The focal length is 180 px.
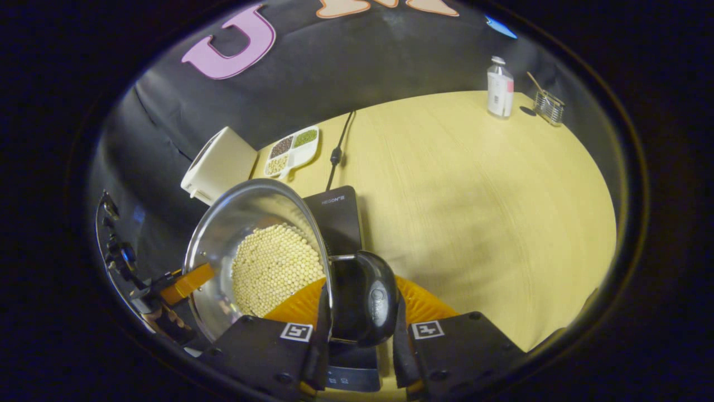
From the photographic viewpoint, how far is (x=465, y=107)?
329mm

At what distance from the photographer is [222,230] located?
22.0 centimetres

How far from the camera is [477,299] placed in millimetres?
162

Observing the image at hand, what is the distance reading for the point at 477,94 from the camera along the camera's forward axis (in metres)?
0.344

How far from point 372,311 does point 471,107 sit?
0.512 metres

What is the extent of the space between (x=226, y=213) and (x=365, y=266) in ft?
0.739

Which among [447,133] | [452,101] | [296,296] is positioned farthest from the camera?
[452,101]

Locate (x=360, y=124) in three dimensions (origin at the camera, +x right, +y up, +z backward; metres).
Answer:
(0.007, 0.235, -0.412)

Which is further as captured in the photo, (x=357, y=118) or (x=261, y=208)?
(x=357, y=118)

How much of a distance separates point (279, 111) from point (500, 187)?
0.562 metres

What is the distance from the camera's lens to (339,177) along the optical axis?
0.343m

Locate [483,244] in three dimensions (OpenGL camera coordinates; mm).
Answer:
(173, -60, -196)

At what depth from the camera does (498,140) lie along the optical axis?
0.839 ft

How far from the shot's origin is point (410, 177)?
28.9cm

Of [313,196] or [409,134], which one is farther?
[409,134]

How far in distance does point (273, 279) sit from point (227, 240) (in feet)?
0.383

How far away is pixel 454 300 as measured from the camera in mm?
175

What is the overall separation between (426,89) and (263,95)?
0.453 meters

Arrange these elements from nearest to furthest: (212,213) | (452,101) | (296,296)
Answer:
(296,296)
(212,213)
(452,101)

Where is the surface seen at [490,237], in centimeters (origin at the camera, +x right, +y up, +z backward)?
(18.4, -4.9, -19.7)

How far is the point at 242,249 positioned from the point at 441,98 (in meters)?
0.606

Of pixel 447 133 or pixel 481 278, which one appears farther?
pixel 447 133

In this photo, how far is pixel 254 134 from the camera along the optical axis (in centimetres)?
45.5
